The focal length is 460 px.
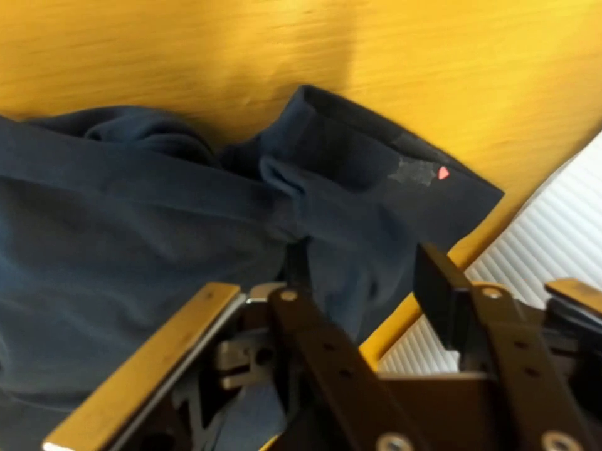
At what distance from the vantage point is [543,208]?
253 millimetres

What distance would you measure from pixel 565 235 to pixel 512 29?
105 mm

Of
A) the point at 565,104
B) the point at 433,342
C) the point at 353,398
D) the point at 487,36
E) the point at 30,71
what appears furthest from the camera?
the point at 433,342

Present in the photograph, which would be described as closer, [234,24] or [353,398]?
[353,398]

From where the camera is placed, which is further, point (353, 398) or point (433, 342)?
point (433, 342)

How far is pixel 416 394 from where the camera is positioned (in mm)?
92

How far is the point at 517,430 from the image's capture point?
7.5 centimetres

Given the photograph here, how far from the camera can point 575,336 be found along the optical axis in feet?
0.400

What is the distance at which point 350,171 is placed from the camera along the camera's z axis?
0.227 metres

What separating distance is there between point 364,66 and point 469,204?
102 millimetres

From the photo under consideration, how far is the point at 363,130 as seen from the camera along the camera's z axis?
22.0 centimetres

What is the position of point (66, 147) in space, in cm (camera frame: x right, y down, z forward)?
(-9.2, -3.0, 17.7)

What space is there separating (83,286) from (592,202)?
0.804 feet

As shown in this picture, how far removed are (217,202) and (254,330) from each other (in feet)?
0.289

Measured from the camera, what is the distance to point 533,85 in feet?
0.774

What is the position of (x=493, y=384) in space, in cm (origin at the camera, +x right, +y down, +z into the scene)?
(3.8, 3.2, 9.2)

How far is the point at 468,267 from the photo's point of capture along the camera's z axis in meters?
0.292

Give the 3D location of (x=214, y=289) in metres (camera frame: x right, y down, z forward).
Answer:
(-0.024, 0.018, 0.128)

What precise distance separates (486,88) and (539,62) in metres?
0.028

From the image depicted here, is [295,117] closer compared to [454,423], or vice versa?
[454,423]

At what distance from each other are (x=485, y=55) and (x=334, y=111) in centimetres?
7.8

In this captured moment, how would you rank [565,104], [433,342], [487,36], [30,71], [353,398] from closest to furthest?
[353,398]
[30,71]
[487,36]
[565,104]
[433,342]

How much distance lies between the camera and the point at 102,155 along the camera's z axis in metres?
0.181
